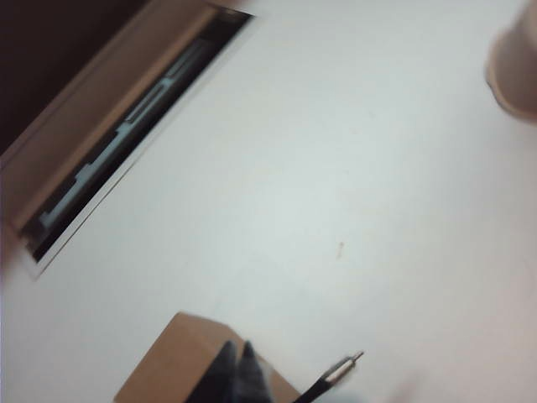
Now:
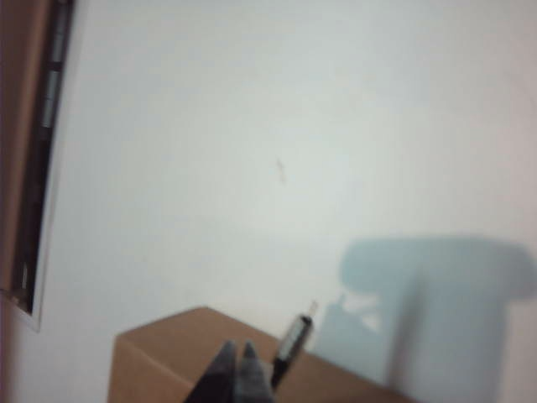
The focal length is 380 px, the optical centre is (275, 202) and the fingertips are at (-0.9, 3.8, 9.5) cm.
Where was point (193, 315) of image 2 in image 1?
[219, 326]
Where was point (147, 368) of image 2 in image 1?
[197, 347]
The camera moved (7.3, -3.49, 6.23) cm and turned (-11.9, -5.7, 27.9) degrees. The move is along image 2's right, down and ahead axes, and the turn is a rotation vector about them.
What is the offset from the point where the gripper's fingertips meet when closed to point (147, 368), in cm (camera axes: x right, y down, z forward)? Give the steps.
In image 1: (197, 347)
Lens distortion: small
With the camera's turn undone = (197, 347) rotated by (11.9, 5.7, -27.9) degrees = (291, 273)
Disparity in x = 291 - 147 = 144 px
Pixels from centre = 291 - 275 = 16 px
Depth = (focal length * move right - pixels from centre * move ahead) / disparity = (380 * 7.3 - 16 * 6.23) / 144 = (2774 - 99.68) / 144 = 2674.32 / 144 = 18.6 cm
Right of the camera = (x - centre x) * depth / focal length = (147 - 275) * 18.6 / 380 = -6.3 cm
Down from the camera = (y - centre y) * depth / focal length = (368 - 202) * 18.6 / 380 = 8.1 cm
Offset = (right, down, depth) - fingertips = (-6.3, 8.1, 18.6) - (-0.9, 3.8, 9.5) = (-5.4, 4.3, 9.1) cm
Between the fingers? no
